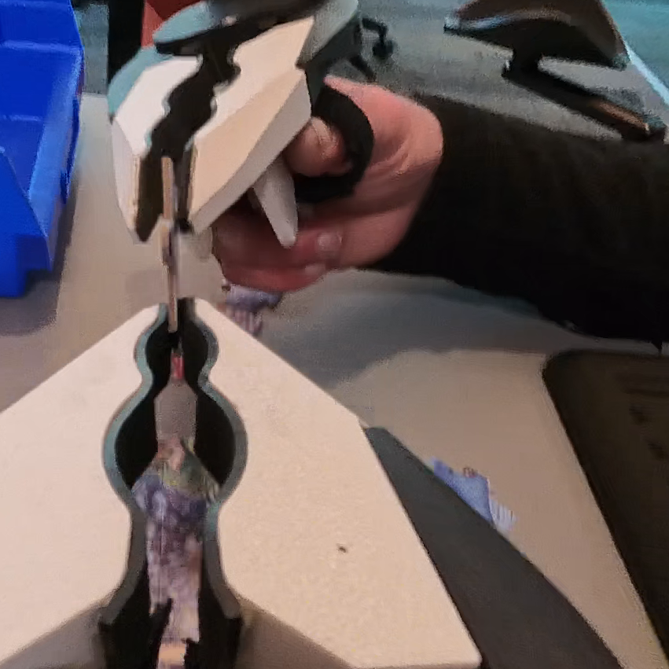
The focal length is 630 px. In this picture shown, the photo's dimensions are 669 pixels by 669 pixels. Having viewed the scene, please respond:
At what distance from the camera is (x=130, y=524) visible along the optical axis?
2.91 inches

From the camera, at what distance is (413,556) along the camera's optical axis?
0.078m

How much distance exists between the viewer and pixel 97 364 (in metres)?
0.103

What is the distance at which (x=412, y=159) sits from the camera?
0.302 meters

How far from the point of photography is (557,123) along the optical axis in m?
2.329

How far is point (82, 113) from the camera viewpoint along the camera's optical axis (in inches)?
17.97

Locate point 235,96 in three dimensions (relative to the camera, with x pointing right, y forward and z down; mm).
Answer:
(-32, 191, -70)

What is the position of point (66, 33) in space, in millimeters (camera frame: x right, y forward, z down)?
(-182, 406, -202)

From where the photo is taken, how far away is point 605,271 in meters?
0.389

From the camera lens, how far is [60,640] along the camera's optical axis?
0.194 feet

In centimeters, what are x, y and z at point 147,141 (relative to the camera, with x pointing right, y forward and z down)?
(-5.7, 18.2, -5.7)

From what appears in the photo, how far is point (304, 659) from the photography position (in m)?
0.064
